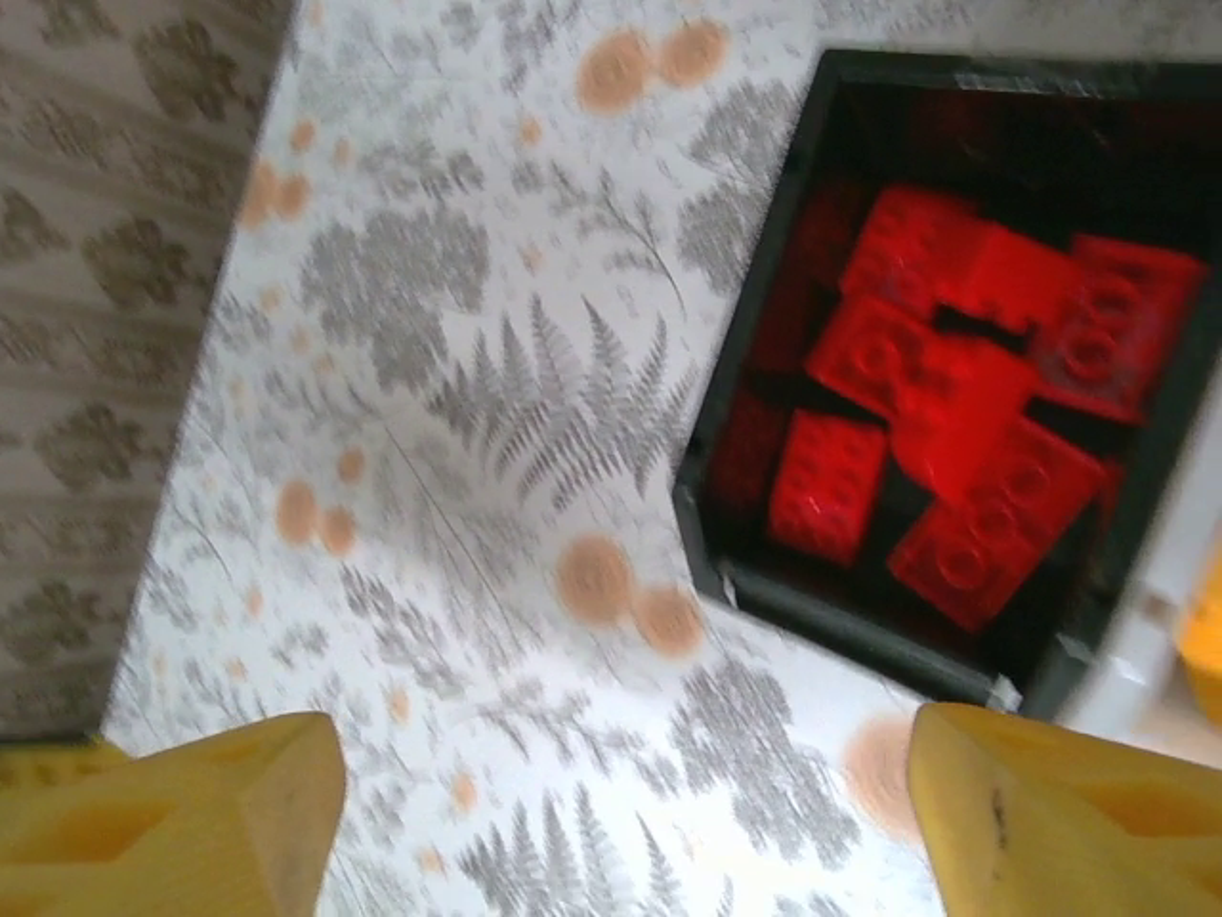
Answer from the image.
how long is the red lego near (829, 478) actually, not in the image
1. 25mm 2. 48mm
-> 2
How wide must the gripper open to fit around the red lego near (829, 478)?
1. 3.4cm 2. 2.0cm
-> 1
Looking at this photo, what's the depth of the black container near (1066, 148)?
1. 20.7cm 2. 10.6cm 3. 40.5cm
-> 1
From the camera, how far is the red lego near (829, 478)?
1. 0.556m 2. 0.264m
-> 2
